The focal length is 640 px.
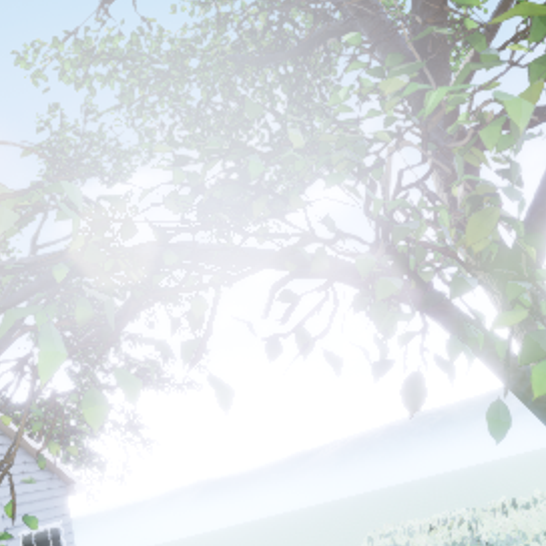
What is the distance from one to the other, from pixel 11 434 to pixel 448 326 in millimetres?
13430

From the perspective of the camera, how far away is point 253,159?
283cm

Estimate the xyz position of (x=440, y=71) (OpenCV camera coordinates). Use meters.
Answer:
(1.68, -2.07, 6.75)

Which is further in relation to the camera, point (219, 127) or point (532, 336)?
point (219, 127)

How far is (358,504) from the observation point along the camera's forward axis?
209 ft

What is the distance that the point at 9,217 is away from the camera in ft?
4.44

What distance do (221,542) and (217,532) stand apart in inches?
533

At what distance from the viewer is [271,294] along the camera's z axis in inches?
151

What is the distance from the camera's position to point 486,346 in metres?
6.09

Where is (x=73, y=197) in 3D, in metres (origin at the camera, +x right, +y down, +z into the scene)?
(-0.49, -0.18, 1.51)

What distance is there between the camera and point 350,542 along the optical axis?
133ft

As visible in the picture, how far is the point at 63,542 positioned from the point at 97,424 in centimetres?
1754

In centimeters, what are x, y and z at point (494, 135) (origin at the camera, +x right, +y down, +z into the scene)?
(72, -46, 220)

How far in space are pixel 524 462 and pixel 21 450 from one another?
56670 millimetres

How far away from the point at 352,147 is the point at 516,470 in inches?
2362

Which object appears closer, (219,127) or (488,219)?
(488,219)

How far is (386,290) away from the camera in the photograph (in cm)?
247

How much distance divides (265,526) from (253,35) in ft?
209

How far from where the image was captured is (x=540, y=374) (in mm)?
2176

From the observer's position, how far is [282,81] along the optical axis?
9591mm
